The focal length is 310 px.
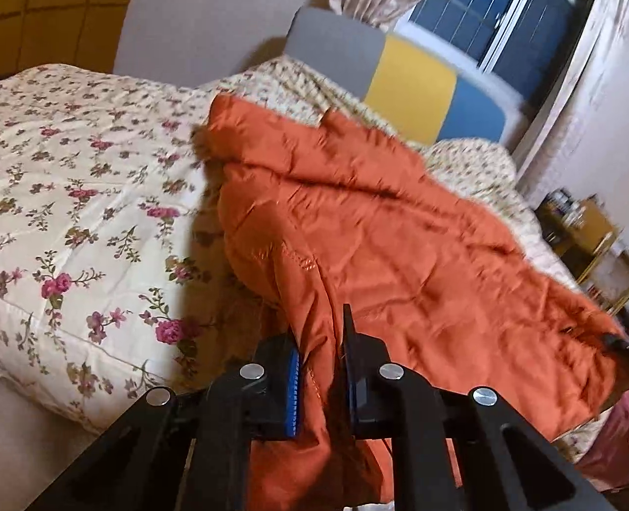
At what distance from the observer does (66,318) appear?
14.9cm

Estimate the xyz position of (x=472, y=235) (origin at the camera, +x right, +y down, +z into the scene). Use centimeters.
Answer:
(22.5, -2.6, 39.2)

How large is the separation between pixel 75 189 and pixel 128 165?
73 millimetres

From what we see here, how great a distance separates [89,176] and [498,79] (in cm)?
194.3

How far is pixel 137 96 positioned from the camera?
42.3 centimetres

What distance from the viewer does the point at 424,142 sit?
3.937ft

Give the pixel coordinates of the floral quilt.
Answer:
(49, 215)

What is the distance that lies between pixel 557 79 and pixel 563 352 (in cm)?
187.6

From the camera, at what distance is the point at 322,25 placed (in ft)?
3.147

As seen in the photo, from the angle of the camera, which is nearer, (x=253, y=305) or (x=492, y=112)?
(x=253, y=305)

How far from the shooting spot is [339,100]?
106.0cm

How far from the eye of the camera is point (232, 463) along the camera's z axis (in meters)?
0.050

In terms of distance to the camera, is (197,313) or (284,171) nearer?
(197,313)

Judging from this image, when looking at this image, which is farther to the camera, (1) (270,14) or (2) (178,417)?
(1) (270,14)

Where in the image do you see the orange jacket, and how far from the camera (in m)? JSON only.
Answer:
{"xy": [395, 245], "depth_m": 0.290}

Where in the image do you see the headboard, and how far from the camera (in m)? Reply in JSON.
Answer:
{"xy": [420, 86], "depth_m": 1.095}

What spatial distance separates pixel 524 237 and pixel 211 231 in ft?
2.692

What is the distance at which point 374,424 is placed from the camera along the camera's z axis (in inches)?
2.72

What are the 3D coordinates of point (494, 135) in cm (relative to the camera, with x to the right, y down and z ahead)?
(90.7, -59.1, 125.5)

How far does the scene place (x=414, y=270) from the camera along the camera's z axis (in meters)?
0.273
